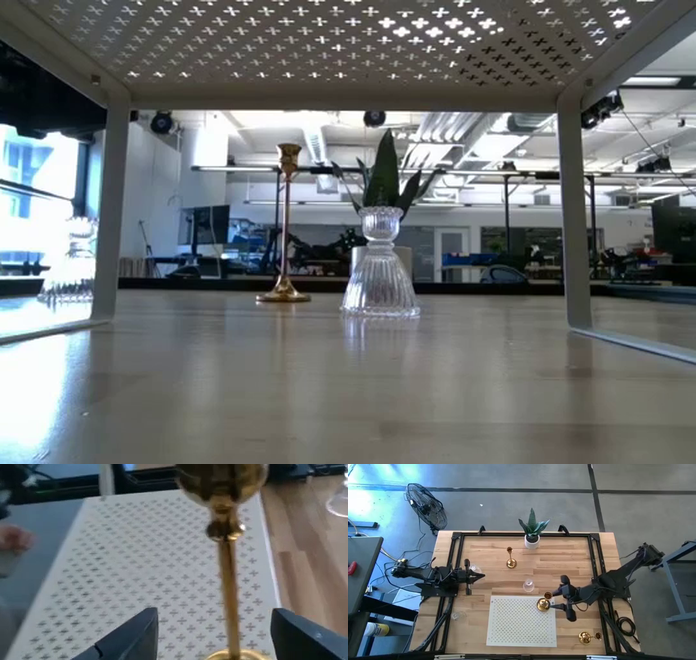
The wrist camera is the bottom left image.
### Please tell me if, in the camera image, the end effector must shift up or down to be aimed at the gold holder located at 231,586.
up

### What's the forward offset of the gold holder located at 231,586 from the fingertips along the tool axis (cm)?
0.7

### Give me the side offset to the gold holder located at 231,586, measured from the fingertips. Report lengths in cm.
0.4 to the right

